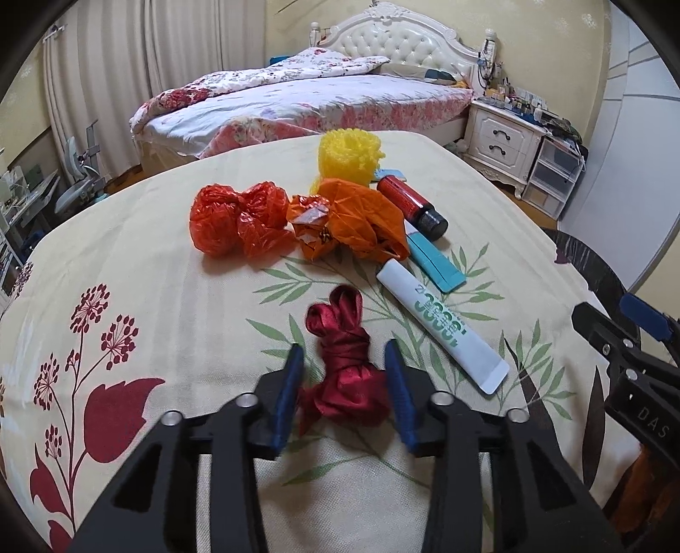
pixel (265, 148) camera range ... 31 cm
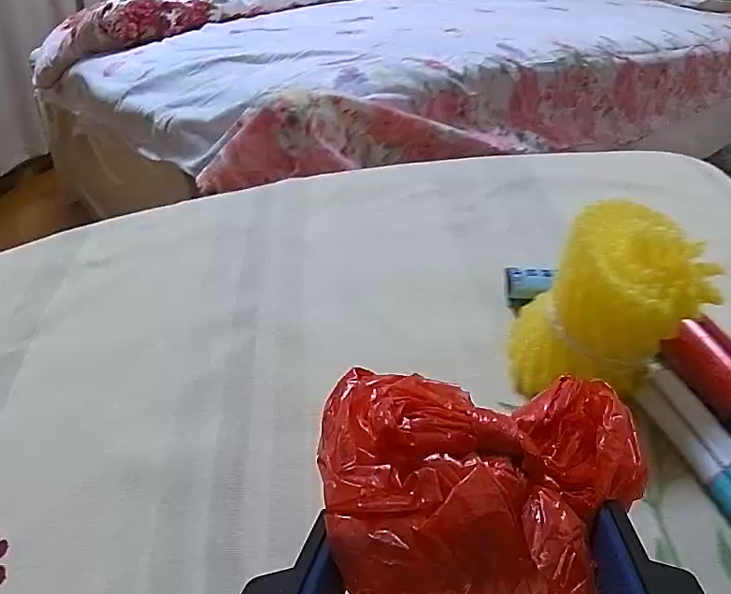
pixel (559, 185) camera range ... 33 cm
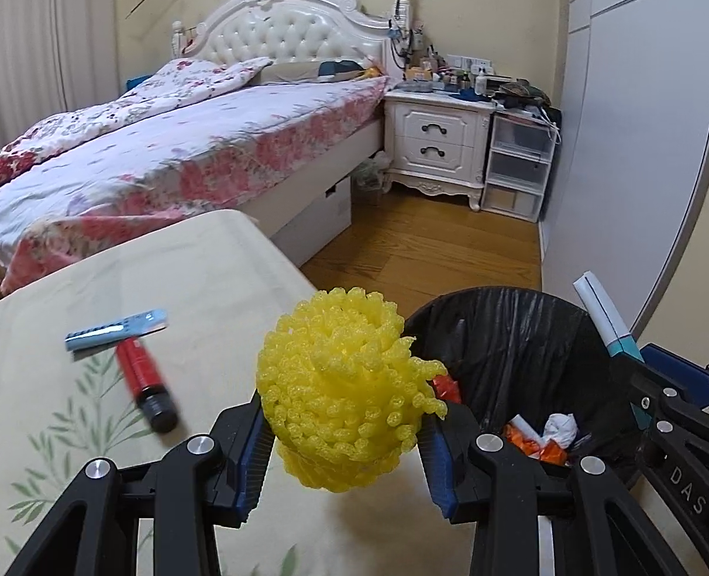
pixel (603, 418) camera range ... 30 cm
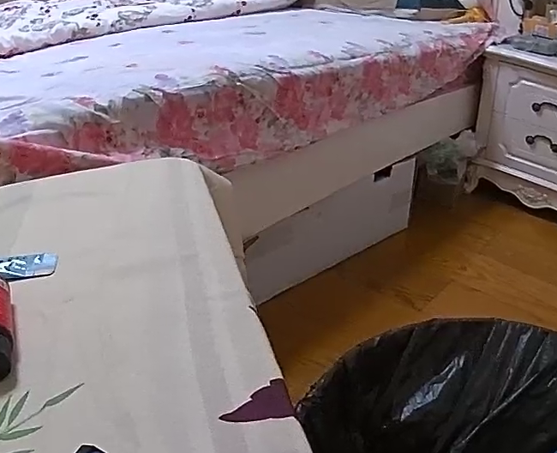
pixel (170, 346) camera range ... 25 cm
